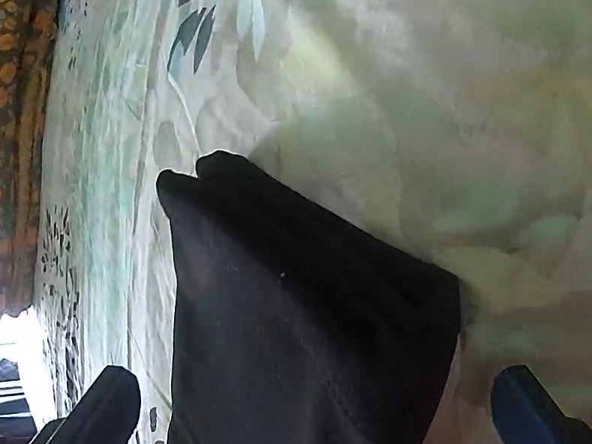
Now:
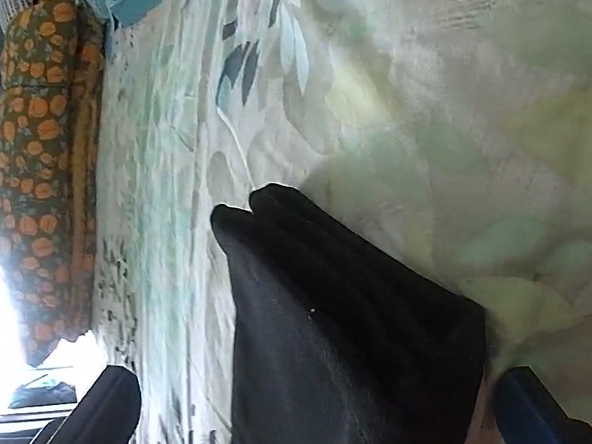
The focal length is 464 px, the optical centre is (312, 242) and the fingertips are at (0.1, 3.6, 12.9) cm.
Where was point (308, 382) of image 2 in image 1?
[264, 352]
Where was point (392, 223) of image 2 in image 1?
[353, 190]
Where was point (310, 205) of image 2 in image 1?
[259, 172]
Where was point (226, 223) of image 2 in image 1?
[173, 189]
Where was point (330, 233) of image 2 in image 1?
[285, 200]
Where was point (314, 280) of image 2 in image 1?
[280, 245]
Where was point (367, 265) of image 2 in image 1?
[330, 231]
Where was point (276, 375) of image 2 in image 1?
[222, 347]
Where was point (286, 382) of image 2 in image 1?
[234, 354]
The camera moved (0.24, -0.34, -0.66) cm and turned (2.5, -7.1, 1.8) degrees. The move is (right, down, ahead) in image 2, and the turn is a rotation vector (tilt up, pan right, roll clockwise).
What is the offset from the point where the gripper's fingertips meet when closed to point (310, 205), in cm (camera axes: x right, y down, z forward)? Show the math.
In image 1: (259, 172)
Lens distortion: small
Corrected for the turn = (259, 172) rotated by (-2.5, 7.1, -1.8) degrees = (315, 194)
Parallax in y = 194 − 205 = -11 px
Pixels from centre = 194 − 242 = -48 px
Depth = (focal length × move down − pixels from centre × move ahead) / parallax = (464 × (-0.34) − (-48) × (-0.66)) / (-11) = (-157.76 − 31.68) / (-11) = -189.44 / (-11) = 17.2 cm
Right of the camera = (x − centre x) × depth / focal length = (310 − 312) × 17.2 / 464 = -0.1 cm
Down from the camera = (y − centre y) × depth / focal length = (205 − 242) × 17.2 / 464 = -1.4 cm
From the fingertips = (right, down, depth) − fingertips = (-0.1, -1.4, 17.2) − (0.1, 3.6, 12.9) = (-0.2, -5.0, 4.3) cm
If I closed now, would that point be between the fingertips? no
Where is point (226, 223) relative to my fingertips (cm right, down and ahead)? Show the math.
In image 1: (173, 189)
Lens distortion: small
Corrected for the turn = (173, 189) rotated by (-2.5, 7.1, -1.8) degrees = (233, 214)
Parallax in y = 214 − 223 = -9 px, too small to triangulate
Depth ≈ 18.3 cm
Right of the camera = (x − centre x) × depth / focal length = (226 − 312) × 18.3 / 464 = -3.4 cm
Down from the camera = (y − centre y) × depth / focal length = (223 − 242) × 18.3 / 464 = -0.7 cm
From the fingertips = (right, down, depth) − fingertips = (-3.4, -0.7, 18.3) − (0.1, 3.6, 12.9) = (-3.5, -4.3, 5.4) cm
If I closed now, would that point be between the fingertips? no
